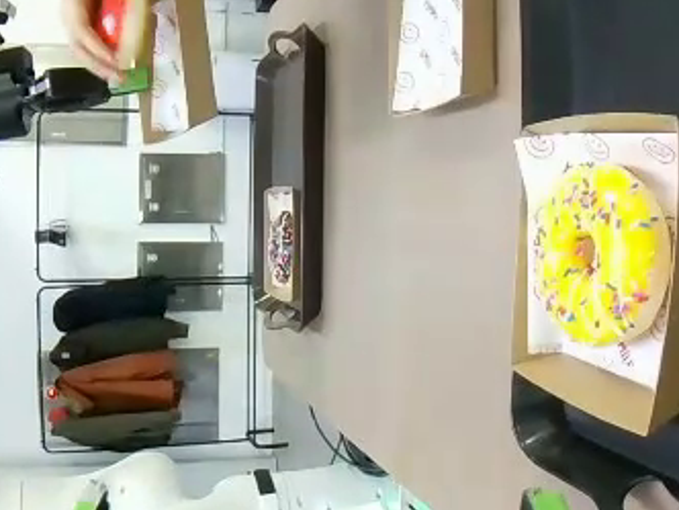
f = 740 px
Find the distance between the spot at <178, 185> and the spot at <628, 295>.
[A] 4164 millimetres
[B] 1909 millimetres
A
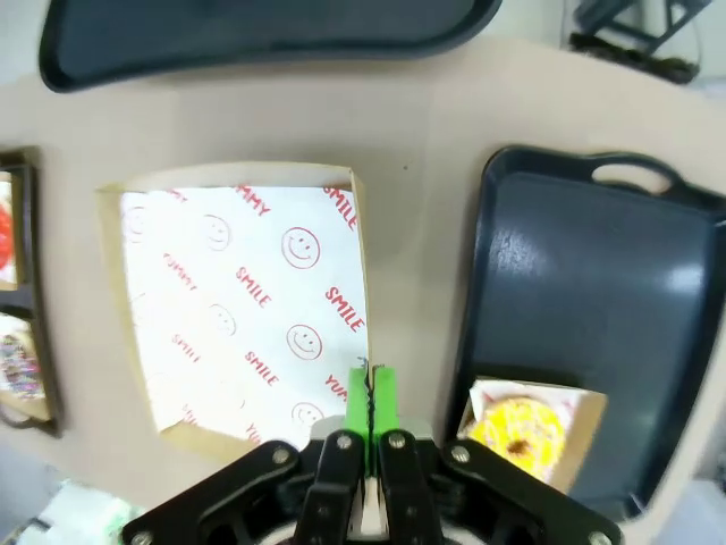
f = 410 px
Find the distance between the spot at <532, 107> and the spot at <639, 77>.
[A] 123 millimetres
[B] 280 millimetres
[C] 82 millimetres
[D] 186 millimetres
A
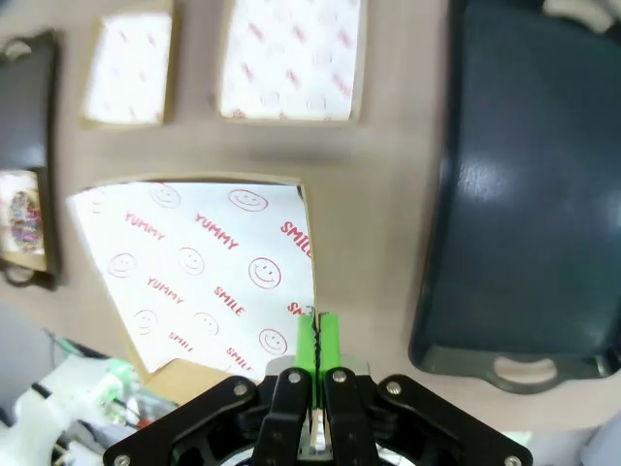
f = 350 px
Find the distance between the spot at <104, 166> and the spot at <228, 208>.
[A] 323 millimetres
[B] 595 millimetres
A
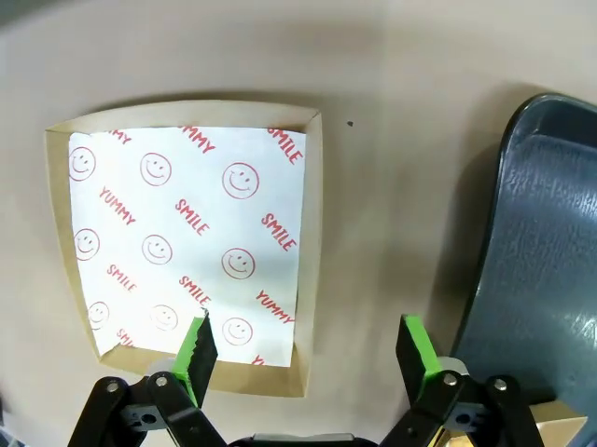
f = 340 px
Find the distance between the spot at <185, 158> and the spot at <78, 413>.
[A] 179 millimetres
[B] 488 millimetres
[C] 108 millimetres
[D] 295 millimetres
D
